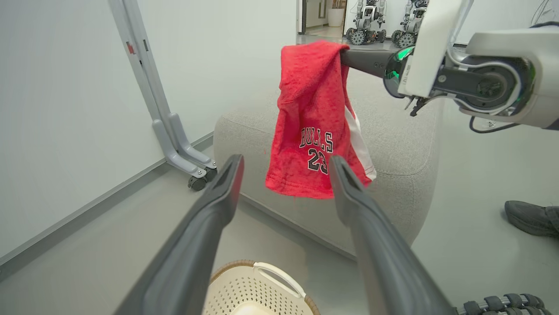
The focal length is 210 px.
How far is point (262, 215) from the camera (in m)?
0.706
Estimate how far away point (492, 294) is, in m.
0.492
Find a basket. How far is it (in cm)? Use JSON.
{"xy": [247, 292], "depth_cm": 46.2}
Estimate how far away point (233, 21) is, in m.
0.922
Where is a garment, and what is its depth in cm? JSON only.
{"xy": [317, 134], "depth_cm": 26.2}
